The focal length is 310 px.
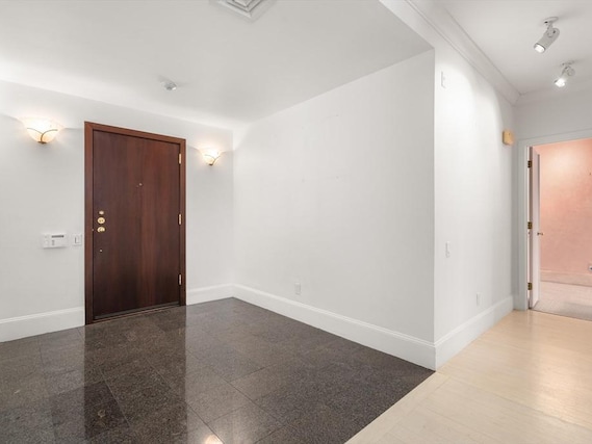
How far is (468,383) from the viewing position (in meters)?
2.24

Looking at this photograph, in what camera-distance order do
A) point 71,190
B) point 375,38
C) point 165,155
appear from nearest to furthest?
point 375,38
point 71,190
point 165,155

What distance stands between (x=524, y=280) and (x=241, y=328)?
3.62m

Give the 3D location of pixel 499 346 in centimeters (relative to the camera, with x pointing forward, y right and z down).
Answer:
(286, 194, 118)

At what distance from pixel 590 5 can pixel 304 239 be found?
3117mm

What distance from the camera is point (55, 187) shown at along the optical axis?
355 centimetres

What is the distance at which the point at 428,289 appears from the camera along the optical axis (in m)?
2.50

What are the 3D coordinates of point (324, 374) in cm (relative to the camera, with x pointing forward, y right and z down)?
(242, 22, 119)

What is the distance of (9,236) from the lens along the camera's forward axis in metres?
3.31

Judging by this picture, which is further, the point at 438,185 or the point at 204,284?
the point at 204,284

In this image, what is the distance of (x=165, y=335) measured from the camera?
10.9 ft

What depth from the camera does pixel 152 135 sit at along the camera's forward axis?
4163mm

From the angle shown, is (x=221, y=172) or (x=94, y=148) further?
(x=221, y=172)

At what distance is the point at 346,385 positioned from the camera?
2262mm

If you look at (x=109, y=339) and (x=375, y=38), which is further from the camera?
(x=109, y=339)

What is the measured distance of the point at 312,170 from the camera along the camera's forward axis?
3543 millimetres

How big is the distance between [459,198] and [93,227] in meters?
4.01

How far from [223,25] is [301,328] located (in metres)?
2.92

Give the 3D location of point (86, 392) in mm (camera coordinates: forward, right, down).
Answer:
(2251, -1461, 1197)

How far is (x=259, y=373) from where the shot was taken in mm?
2461

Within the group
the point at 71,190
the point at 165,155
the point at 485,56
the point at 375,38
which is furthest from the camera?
the point at 165,155

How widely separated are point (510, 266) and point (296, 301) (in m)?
2.81

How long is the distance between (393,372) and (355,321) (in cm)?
69
